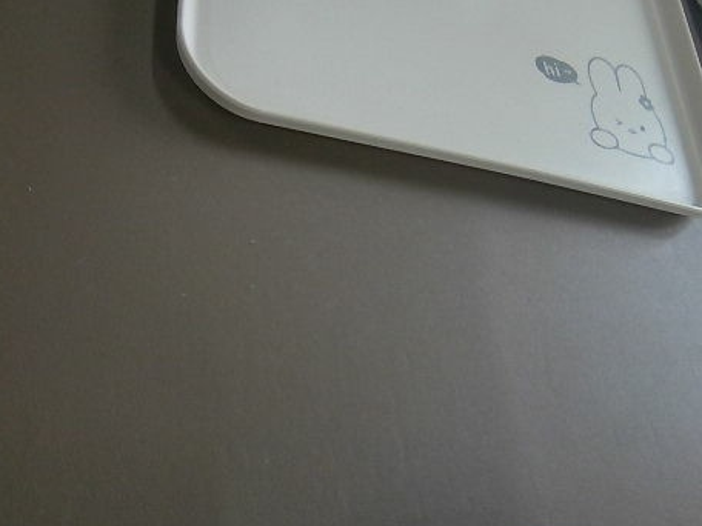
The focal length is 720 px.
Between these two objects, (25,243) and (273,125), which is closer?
(25,243)

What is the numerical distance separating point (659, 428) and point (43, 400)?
260mm

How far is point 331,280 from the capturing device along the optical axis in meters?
0.278

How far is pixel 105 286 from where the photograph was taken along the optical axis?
0.777ft

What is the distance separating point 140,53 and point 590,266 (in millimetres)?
224

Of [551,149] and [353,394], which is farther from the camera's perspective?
[551,149]

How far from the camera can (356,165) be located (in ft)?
1.003

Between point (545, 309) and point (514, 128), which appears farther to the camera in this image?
point (514, 128)

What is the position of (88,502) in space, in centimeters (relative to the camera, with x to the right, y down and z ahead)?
(-7.8, 7.1, 20.9)

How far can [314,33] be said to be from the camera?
1.054ft

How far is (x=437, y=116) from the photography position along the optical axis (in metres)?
0.336

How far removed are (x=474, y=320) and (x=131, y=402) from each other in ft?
0.476

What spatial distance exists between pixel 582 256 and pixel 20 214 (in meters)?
0.248

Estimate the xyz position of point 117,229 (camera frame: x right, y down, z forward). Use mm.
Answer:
(-81, -11, 246)

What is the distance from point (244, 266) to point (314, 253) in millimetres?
30

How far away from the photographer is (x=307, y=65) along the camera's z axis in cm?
31.1

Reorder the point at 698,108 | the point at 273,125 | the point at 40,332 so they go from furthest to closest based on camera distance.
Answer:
the point at 698,108
the point at 273,125
the point at 40,332

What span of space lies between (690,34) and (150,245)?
0.368 m

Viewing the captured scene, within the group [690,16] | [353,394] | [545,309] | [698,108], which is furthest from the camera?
[690,16]

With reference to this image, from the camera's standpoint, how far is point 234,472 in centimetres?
23.2

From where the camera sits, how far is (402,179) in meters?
0.314

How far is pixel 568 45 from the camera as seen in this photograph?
0.404 metres

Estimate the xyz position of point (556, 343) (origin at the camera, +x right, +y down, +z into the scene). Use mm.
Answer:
(91, 36, 318)
